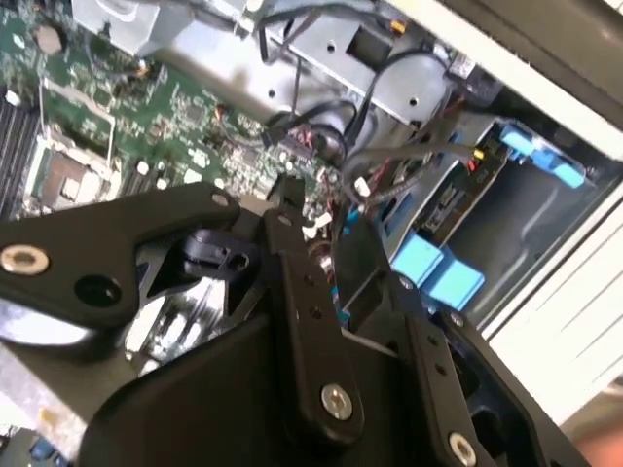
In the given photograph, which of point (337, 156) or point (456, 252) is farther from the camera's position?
point (337, 156)

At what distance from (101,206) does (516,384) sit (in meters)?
0.105

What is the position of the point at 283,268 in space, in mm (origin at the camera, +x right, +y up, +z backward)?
(-6, -8, -91)

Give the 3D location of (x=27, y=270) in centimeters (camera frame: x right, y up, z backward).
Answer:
(-4.5, -0.6, -6.0)

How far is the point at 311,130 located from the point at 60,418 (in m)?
0.286

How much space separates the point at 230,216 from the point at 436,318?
6.6 centimetres

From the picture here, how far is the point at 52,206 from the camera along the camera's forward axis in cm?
35.7

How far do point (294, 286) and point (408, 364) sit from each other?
30mm

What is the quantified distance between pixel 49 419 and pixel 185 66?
0.321 m

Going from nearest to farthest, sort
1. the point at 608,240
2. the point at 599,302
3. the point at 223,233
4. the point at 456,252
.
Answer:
the point at 223,233, the point at 456,252, the point at 608,240, the point at 599,302

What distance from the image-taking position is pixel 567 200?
220 millimetres

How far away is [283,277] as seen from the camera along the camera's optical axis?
8.8 cm

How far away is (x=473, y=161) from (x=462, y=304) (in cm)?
8.4

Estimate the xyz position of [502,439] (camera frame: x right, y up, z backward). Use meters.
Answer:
(0.043, -0.046, -0.085)

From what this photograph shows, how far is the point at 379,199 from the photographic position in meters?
0.224

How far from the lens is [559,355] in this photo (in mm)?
423

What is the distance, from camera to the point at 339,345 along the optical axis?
76 mm

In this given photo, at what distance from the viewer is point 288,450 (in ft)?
0.197

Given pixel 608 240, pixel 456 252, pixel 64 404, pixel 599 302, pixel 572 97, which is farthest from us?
pixel 599 302

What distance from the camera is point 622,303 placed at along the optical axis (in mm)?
395

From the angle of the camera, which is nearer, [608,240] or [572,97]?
[572,97]

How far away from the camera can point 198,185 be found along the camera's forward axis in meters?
0.108
